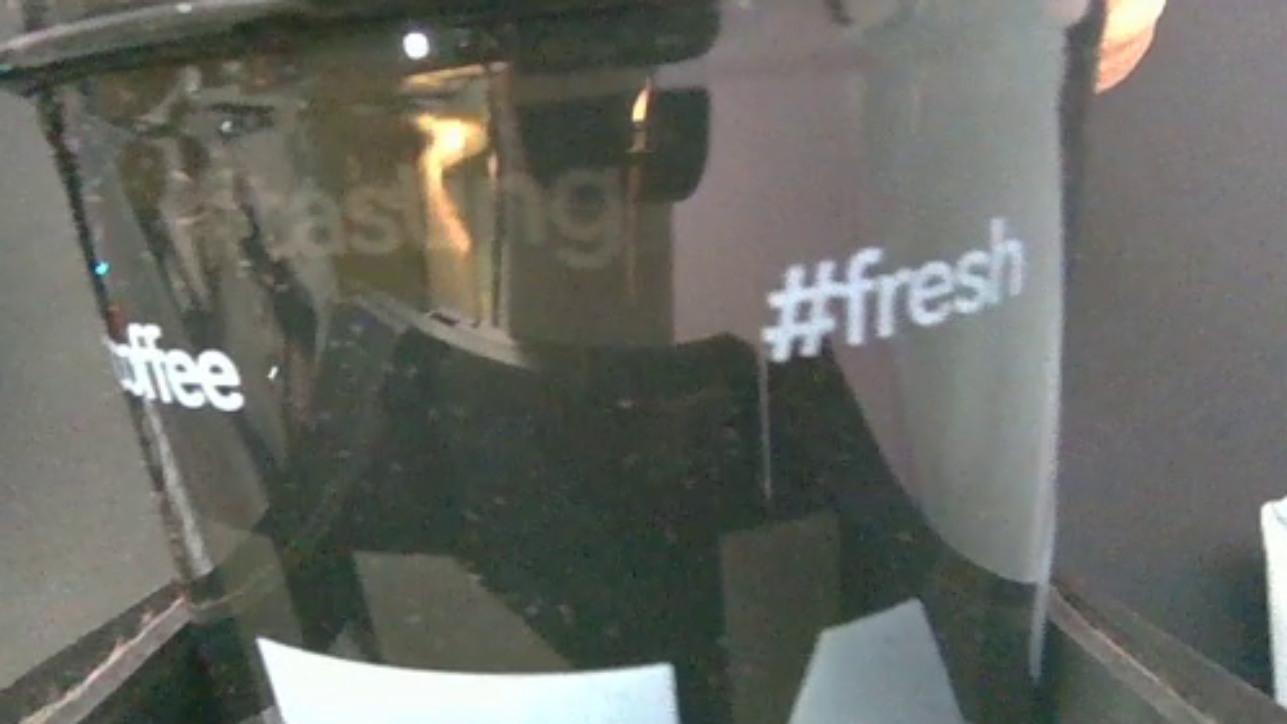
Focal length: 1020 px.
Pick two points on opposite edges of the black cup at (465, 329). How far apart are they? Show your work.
Physical span ≈ 6.5 cm
Opposite edges: (107, 329), (1060, 329)
Span in pixels = 1060 - 107 = 953 px
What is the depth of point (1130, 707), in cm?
6.8
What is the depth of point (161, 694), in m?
0.075
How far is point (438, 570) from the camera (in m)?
0.059
